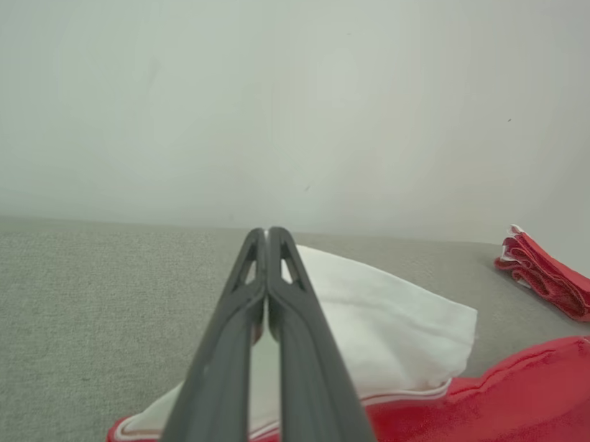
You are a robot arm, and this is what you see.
**camera to the surface at x=495, y=102 longer than camera to the surface at x=305, y=169? Answer yes or no.**
Yes.

**Using depth, how far is the surface at x=77, y=406 from the surface at x=124, y=284? I need it in centimetres.**
9.6 centimeters.

**Distance of the surface at x=77, y=406 from the lens? I need it in centimetres.**
15.3 centimeters.

**Find the distance between the surface at x=495, y=102 and the surface at x=17, y=25. I need it in centimetres.**
71.2 centimeters.

**From where this photo was taken, how far away is the surface at x=17, y=25? I need it in centimetres.**
32.8 centimeters.

